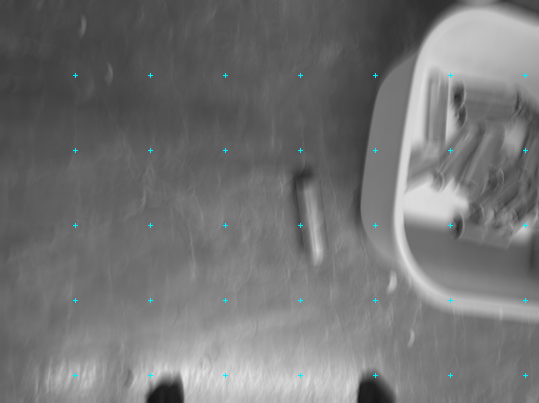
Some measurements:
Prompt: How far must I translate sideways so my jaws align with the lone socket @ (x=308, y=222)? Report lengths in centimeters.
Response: 3 to the right

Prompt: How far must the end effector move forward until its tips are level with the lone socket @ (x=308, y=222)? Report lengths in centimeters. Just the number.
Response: 14

